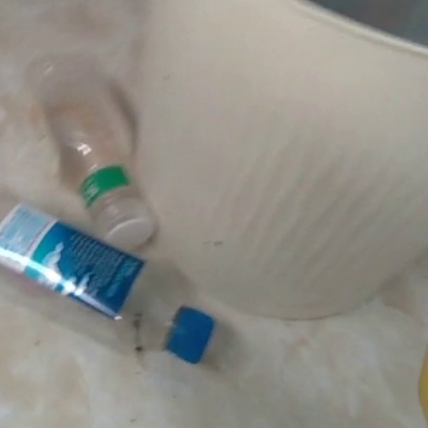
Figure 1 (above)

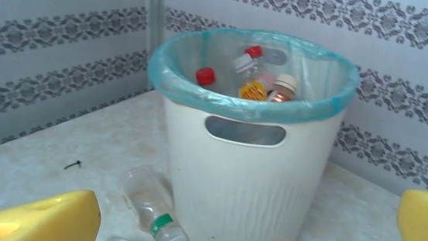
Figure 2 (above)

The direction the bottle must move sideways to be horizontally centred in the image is right.
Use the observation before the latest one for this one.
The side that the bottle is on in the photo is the left.
